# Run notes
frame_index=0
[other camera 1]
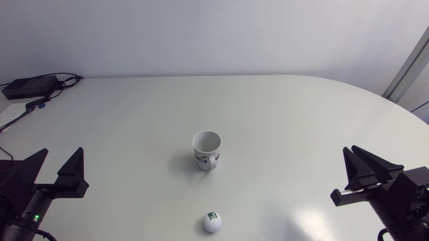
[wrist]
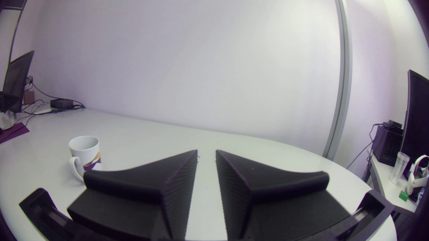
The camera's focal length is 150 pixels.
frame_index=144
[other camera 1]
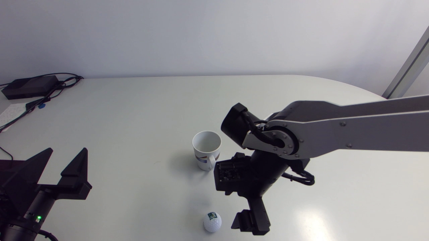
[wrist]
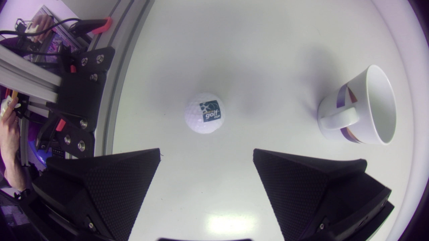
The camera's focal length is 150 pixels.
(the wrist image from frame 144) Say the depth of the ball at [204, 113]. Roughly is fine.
From the lens, the ball at [204, 113] is about 0.14m away.

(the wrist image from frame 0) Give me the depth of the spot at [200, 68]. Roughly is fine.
The camera depth at the spot at [200, 68] is 0.70m.

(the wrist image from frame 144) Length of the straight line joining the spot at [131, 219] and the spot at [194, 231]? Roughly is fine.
A string stretched from the spot at [131, 219] to the spot at [194, 231] would measure 0.14m.

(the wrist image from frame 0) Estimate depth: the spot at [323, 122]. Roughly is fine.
The distance between the lens and the spot at [323, 122] is 0.73m.

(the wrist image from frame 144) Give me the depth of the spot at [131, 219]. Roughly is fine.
The camera sees the spot at [131, 219] at a depth of 0.06m.

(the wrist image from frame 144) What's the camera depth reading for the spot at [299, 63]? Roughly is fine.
The z-distance from the camera to the spot at [299, 63] is 0.19m.

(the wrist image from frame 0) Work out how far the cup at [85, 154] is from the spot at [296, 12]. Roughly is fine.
distance from the cup at [85, 154] to the spot at [296, 12] is roughly 1.05m

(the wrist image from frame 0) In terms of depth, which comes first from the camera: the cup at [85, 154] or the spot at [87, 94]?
Checking the cup at [85, 154] against the spot at [87, 94], the one with less depth is the cup at [85, 154].

